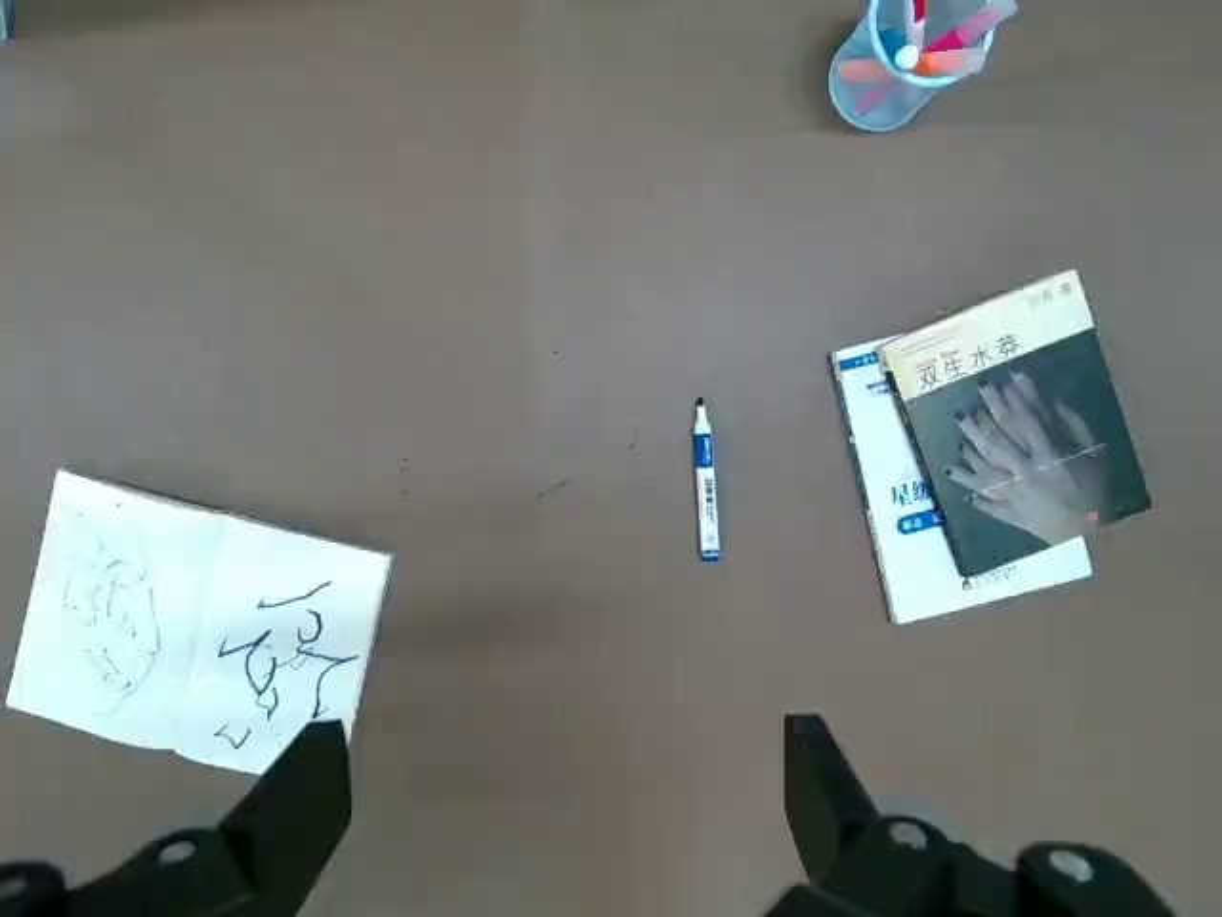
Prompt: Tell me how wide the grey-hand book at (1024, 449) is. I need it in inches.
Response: 6

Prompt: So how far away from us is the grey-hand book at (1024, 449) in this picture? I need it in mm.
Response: 601

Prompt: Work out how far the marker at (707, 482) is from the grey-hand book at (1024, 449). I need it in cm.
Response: 26

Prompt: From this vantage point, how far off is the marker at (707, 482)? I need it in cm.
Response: 62

